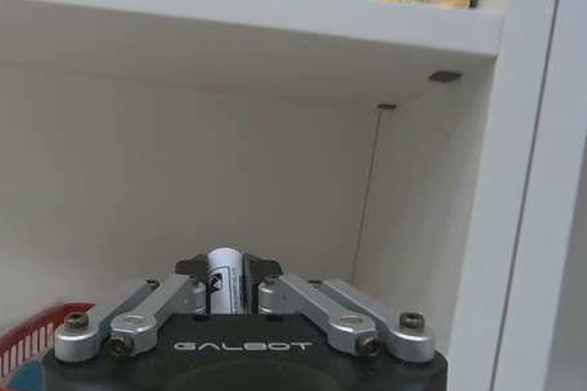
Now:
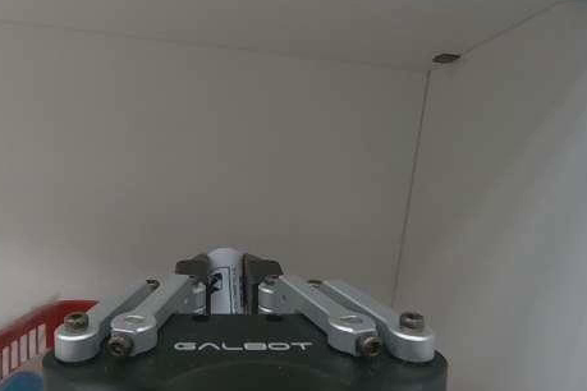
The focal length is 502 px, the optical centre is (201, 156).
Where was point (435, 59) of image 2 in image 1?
[378, 106]
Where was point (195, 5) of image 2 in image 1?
[176, 66]
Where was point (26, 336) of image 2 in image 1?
[37, 332]
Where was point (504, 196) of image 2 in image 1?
[409, 226]
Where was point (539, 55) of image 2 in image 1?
[432, 120]
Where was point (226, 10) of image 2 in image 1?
[202, 70]
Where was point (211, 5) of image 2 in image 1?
[189, 67]
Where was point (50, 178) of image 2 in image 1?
[58, 197]
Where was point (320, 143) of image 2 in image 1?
[287, 171]
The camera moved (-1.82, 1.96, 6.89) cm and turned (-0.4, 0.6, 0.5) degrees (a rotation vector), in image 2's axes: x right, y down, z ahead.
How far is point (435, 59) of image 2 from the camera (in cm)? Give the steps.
Same point in image 1: (378, 106)
Lens distortion: small
Corrected for the turn = (378, 106) rotated by (0.4, -0.6, -0.5) degrees = (372, 101)
Shift in x = 372 - 435 = -63 px
Pixels from centre = 372 - 201 = 171 px
Depth = (focal length · move right - pixels from centre · move ahead) / shift = (502 · (-1.82) - 171 · 6.89) / (-63) = (-913.64 - 1178.19) / (-63) = -2091.83 / (-63) = 33.2 cm
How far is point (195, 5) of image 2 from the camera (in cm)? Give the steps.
Same point in image 1: (176, 66)
Lens distortion: small
Corrected for the turn = (176, 66) rotated by (0.4, -0.6, -0.5) degrees = (170, 63)
Shift in y = 63 - 5 = 58 px
Pixels from centre = 63 - 156 = -93 px
Depth = (focal length · move down - pixels from centre · move ahead) / shift = (502 · 1.96 - (-93) · 6.89) / 58 = (983.92 - (-640.77)) / 58 = 1624.69 / 58 = 28.0 cm
